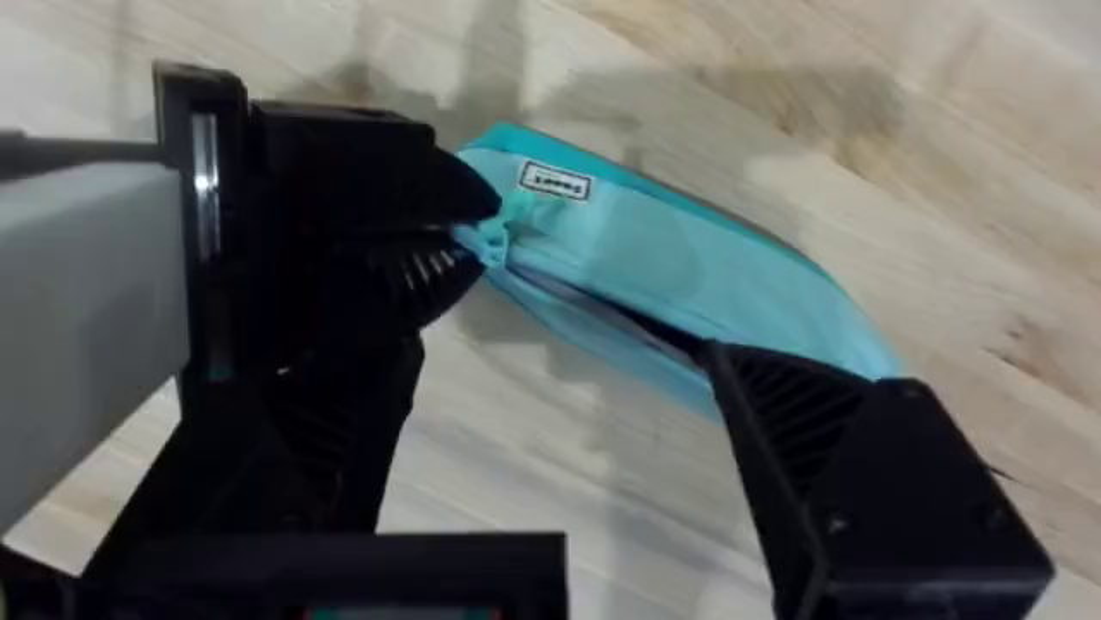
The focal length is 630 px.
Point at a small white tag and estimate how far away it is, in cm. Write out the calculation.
Position in the image: (547, 179)
Edge pixels: (521, 172), (589, 191)
Size in pixels = √((589 - 521)² + (191 - 172)²) = 71 px
True size ≈ 3.2 cm
Depth = focal length × true size / size in pixels = 630 × 3.2 / 71 = 28.4 cm
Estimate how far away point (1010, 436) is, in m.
0.370
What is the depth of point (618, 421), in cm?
37.2
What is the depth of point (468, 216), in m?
0.235
